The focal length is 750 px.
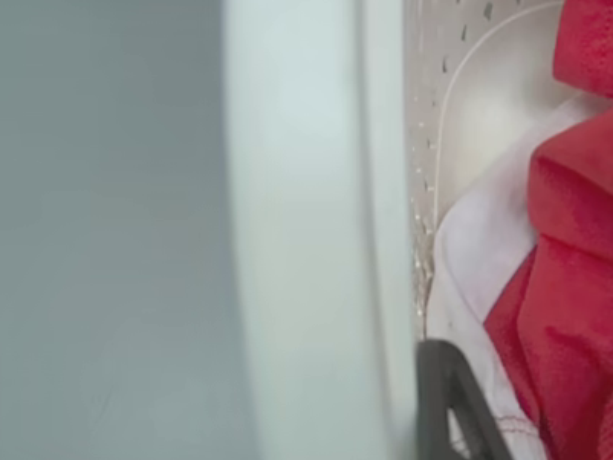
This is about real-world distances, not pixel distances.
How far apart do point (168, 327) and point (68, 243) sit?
4.1 centimetres

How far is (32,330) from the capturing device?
0.234 meters

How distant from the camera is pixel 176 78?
0.826ft

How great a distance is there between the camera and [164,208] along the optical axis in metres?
0.242

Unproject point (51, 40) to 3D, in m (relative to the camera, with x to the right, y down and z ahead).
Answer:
(-0.080, -0.059, 0.257)

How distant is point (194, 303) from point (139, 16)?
9.5 cm

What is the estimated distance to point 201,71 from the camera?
25.2 cm

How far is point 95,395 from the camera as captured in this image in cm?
22.8

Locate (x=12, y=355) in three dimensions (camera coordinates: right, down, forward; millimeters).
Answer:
(-88, 38, 232)

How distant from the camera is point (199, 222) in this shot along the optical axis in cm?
24.0

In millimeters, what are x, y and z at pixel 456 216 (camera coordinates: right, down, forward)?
(37, -3, 182)

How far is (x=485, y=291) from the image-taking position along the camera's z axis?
177 mm

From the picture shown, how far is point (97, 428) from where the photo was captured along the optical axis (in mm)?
225

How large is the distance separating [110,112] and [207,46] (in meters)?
0.037

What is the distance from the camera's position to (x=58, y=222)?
0.794 feet
